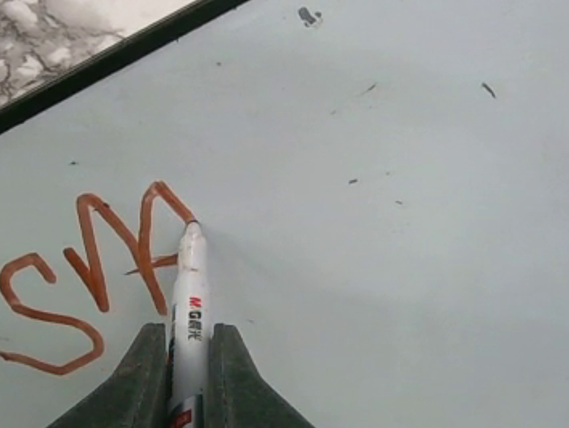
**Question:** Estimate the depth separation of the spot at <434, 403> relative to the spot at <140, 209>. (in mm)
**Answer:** 69 millimeters

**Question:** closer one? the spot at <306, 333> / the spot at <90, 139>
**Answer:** The spot at <90, 139>

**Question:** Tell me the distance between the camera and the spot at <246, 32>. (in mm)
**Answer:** 169 millimeters

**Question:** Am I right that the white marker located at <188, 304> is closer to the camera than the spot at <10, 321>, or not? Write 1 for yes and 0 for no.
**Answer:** 1

